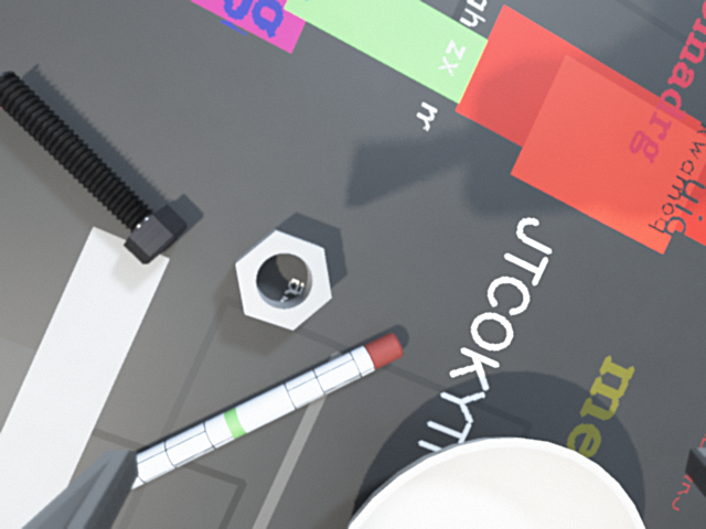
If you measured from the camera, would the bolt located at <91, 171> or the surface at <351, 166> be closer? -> The bolt located at <91, 171>.
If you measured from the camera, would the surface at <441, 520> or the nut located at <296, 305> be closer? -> The nut located at <296, 305>.
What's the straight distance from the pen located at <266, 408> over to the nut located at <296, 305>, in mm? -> 42 mm.
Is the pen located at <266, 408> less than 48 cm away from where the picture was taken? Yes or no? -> Yes.
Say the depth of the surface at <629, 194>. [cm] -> 24.9 cm.
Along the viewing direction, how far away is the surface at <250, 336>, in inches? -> 8.9 in.
